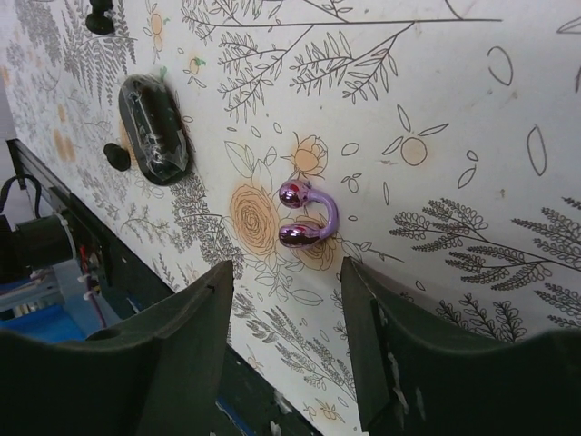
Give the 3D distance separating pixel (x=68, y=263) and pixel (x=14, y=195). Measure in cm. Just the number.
19.8

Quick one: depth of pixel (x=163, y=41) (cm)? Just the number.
20.5

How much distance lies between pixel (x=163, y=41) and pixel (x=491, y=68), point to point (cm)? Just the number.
18.0

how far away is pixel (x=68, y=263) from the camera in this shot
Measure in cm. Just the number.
60.2

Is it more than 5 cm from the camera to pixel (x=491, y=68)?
yes

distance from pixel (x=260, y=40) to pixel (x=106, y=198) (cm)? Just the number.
27.0

